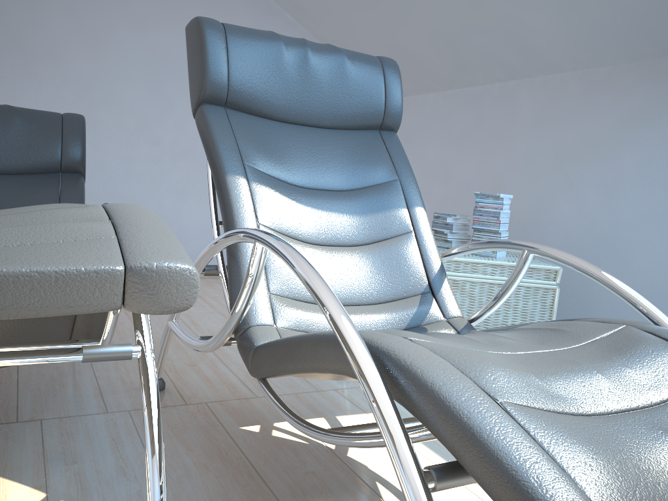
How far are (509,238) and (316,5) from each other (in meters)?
2.05

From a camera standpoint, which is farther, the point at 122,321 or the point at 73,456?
the point at 122,321

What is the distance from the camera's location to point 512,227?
11.6ft

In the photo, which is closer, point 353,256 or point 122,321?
point 353,256

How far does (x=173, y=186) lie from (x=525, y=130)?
2378mm

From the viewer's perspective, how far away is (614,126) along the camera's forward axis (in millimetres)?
2938

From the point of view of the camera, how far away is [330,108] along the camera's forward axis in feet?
6.31

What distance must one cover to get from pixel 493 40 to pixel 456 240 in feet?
4.21

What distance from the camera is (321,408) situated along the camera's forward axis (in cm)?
201

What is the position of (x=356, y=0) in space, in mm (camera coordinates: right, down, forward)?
(142, -1575, 3651)

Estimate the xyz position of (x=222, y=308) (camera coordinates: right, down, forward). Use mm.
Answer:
(-649, 339, 3357)

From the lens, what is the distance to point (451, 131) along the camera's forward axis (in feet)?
13.3

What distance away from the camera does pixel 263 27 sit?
13.9 feet

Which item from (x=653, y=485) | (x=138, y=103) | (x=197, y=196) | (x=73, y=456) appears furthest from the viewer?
(x=197, y=196)

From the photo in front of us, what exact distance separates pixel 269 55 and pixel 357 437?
1289mm

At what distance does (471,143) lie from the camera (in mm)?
3866

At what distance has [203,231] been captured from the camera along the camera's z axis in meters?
4.23

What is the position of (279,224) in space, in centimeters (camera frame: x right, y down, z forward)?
(-15, -7, 160)

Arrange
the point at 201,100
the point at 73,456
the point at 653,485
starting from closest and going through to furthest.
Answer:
the point at 653,485, the point at 73,456, the point at 201,100

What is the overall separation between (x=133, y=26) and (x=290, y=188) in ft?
9.01

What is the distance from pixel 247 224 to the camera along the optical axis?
60.0 inches

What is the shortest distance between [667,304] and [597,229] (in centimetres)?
52

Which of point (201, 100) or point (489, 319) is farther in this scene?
point (489, 319)
